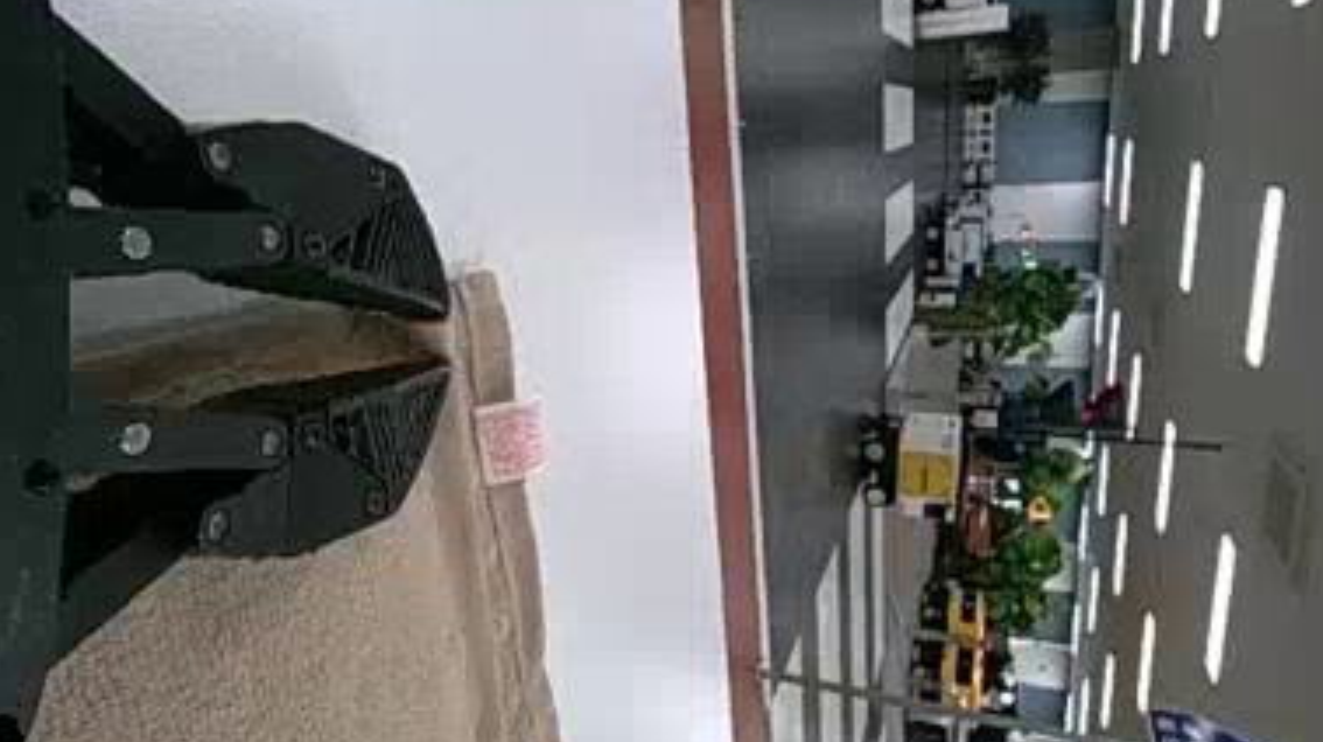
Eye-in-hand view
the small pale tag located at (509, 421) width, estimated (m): 0.019
